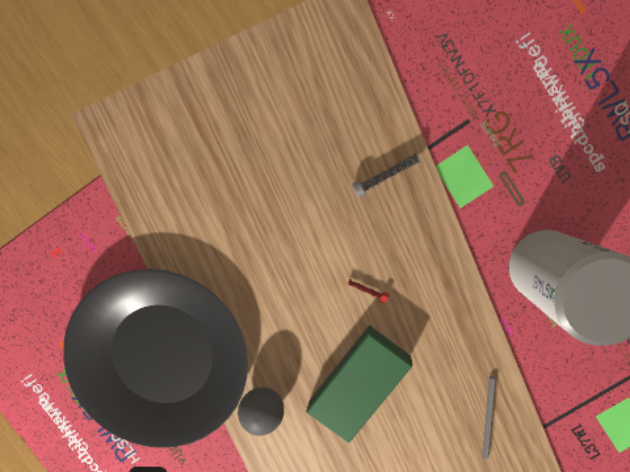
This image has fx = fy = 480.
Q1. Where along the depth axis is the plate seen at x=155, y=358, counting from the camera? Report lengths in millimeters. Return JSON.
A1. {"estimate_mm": 479}

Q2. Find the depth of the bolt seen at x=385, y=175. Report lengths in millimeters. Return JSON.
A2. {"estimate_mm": 420}

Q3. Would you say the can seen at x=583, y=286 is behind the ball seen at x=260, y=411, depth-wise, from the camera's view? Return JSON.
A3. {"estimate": false}

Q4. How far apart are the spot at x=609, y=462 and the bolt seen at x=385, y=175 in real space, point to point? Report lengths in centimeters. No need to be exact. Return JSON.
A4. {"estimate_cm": 36}

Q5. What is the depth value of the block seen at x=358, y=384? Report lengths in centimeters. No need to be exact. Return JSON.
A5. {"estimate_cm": 43}

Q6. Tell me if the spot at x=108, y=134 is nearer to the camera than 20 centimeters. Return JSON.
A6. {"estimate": false}

